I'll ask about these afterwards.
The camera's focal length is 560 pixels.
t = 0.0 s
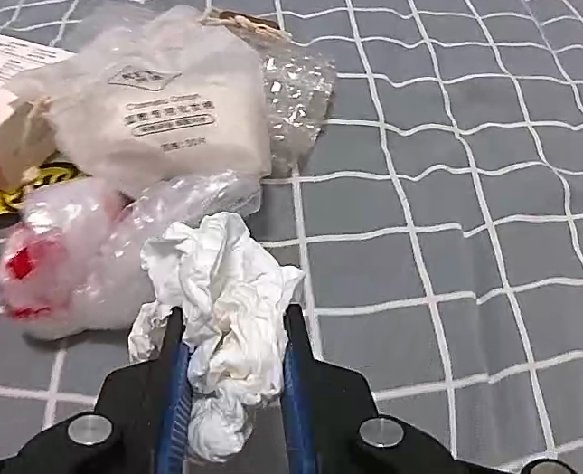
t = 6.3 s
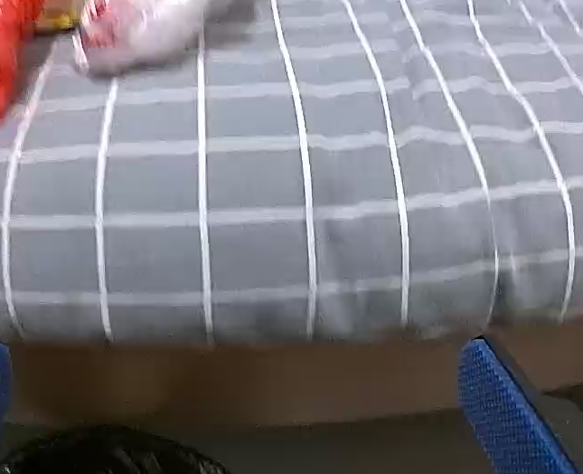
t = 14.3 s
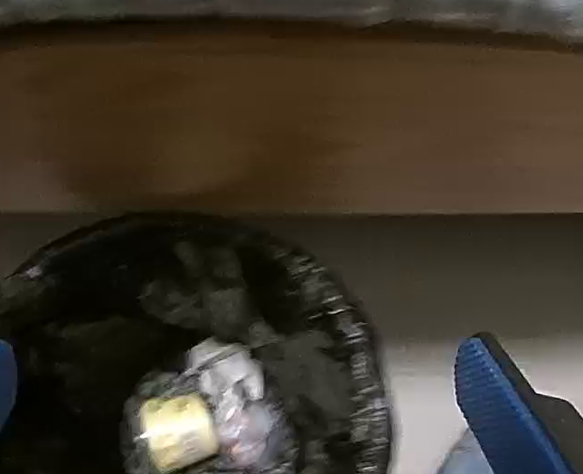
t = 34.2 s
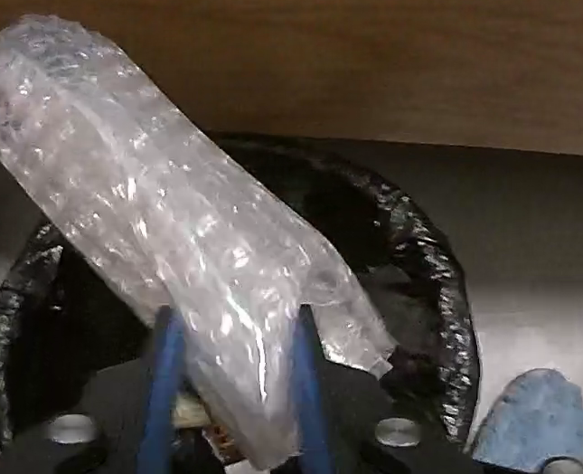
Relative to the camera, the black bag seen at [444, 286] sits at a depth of 30.7 centimetres.
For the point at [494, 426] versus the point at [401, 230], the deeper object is the point at [494, 426].
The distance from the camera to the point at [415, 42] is 24.1 centimetres.
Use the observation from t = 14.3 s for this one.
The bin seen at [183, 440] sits 48.0 centimetres from the camera.
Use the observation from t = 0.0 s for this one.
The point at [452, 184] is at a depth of 26.9 centimetres.
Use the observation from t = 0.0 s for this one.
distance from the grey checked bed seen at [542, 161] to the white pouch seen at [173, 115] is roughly 20.1 centimetres
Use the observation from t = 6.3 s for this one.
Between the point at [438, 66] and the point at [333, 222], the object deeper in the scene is the point at [438, 66].
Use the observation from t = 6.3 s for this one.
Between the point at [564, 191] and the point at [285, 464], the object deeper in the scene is the point at [285, 464].
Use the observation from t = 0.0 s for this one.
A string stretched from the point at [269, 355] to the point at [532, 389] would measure 14.4 centimetres.
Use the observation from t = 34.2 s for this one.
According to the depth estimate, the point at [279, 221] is 13.3 centimetres from the camera.
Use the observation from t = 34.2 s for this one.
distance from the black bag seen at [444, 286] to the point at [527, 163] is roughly 37.0 centimetres
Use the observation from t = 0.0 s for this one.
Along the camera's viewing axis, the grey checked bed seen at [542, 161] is 28.4 centimetres out.
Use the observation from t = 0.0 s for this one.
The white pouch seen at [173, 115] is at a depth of 20.0 centimetres.
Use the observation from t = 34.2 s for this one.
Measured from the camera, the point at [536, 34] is 22.7 centimetres away.
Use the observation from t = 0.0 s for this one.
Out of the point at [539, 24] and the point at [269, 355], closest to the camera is the point at [269, 355].
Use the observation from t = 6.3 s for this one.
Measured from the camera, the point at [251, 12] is 35.0 centimetres away.
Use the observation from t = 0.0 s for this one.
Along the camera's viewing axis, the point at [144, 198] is 19.0 centimetres out.
